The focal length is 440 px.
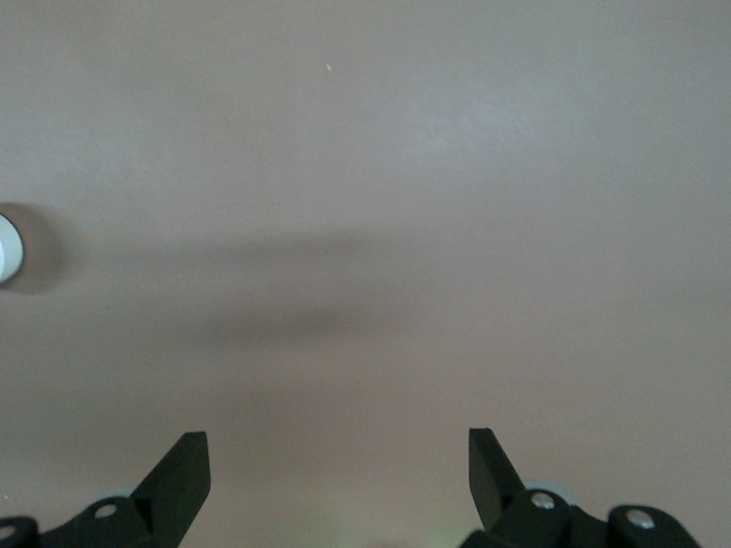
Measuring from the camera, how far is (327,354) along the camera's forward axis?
0.582 metres

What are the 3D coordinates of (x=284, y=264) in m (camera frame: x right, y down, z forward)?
(-0.105, -0.015, 0.560)

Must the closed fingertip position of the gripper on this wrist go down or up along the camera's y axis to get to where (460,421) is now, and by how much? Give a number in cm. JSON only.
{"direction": "down", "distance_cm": 13.6}

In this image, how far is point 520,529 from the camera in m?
0.094

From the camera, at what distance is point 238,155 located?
53.5cm

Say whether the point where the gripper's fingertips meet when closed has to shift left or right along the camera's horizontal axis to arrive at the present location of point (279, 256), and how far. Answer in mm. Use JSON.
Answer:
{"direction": "left", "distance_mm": 102}

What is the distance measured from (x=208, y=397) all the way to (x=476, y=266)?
40.3 centimetres

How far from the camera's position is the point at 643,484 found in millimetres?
592

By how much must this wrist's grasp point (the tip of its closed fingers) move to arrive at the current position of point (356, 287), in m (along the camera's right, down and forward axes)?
(-0.004, -0.045, 0.396)

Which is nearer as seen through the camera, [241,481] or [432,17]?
[432,17]

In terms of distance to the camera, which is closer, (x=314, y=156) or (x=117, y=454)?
(x=314, y=156)

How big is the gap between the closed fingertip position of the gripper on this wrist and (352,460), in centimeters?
49.2

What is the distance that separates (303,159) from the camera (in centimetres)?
53.1

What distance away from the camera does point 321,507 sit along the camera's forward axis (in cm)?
63.4

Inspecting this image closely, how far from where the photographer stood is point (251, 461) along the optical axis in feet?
2.052

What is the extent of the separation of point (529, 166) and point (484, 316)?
189 mm

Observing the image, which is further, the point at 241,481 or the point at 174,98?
the point at 241,481

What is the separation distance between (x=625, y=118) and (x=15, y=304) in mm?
809

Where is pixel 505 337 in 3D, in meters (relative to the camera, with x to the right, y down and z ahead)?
(0.174, 0.078, 0.561)

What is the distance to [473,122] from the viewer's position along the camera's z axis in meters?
0.507

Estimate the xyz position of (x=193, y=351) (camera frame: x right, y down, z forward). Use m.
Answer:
(-0.236, 0.102, 0.595)

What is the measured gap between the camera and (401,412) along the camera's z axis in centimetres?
59.3

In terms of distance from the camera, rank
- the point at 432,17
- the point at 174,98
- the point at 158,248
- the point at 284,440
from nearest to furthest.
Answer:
1. the point at 432,17
2. the point at 174,98
3. the point at 158,248
4. the point at 284,440

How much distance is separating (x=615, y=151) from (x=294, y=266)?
404 mm

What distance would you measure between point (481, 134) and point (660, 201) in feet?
0.738

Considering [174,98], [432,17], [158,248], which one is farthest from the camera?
[158,248]

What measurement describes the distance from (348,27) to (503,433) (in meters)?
0.539
